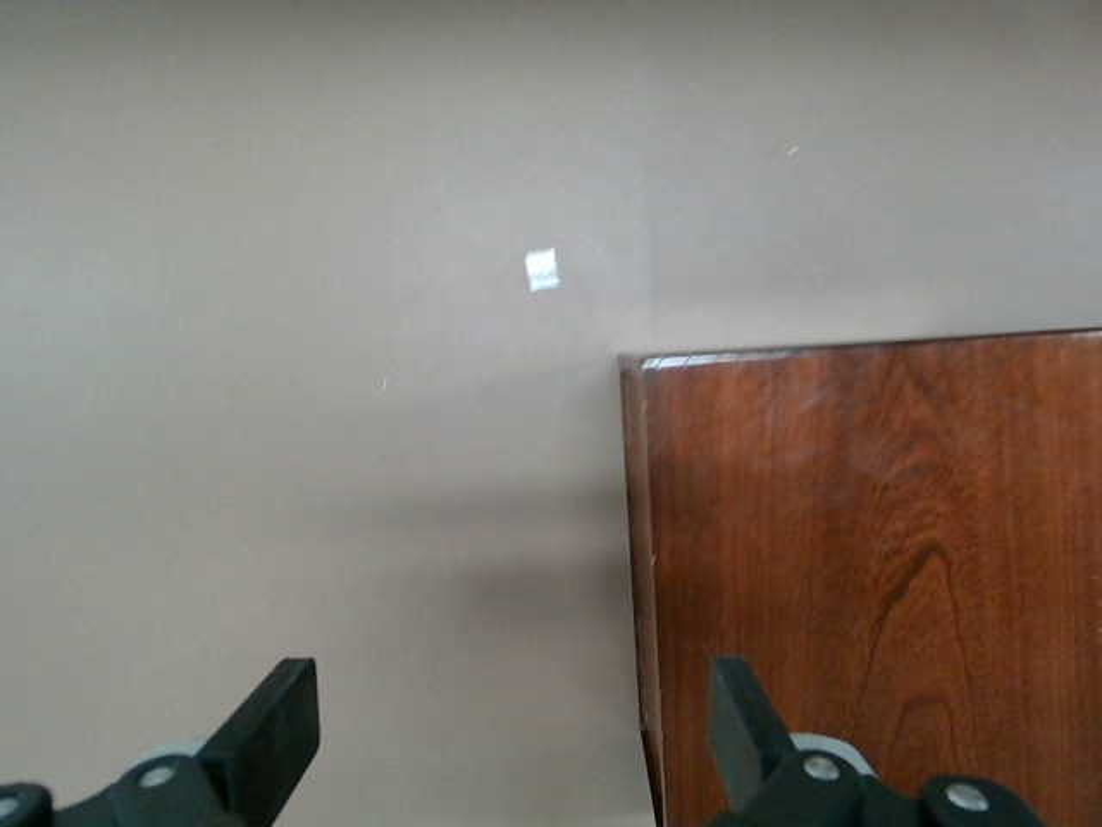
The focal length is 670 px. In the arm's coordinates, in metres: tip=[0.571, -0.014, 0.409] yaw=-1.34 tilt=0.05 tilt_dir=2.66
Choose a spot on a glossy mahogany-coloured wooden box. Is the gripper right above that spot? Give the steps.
Glossy mahogany-coloured wooden box: at (866, 517)
Spot straight below the gripper: (561, 432)
Offset right in the image ≈ 0.174 m
Offset up in the image ≈ -0.019 m
Image right, in the arm's axes = (cos(yaw), sin(yaw)) = (cos(-1.34), sin(-1.34)) = (0.229, -0.973)
Image up, in the arm's axes = (-sin(yaw), cos(yaw)) = (0.973, 0.229)
Move = offset right × image right + offset up × image up = 0.174 × (0.229, -0.973) + (-0.019) × (0.973, 0.229) = (0.021, -0.174) m
New position = tip + move = (0.571, -0.014) + (0.021, -0.174) = (0.592, -0.188) m
Length of the move = √(0.021² + (-0.174)²) = 0.175 m
Lined up (within 0.02 m)? 0.175 ≥ 0.02, so no
